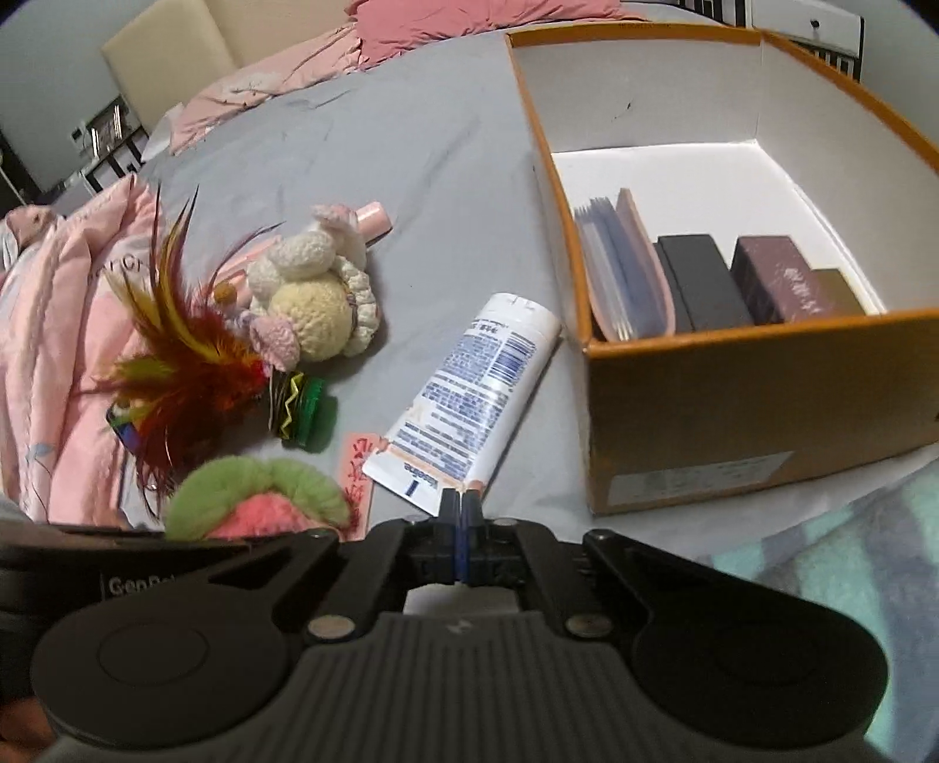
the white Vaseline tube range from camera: 18.2 centimetres
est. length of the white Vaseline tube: 10.9 centimetres
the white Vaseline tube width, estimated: 4.3 centimetres
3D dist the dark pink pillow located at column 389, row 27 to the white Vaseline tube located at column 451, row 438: 99.2 centimetres
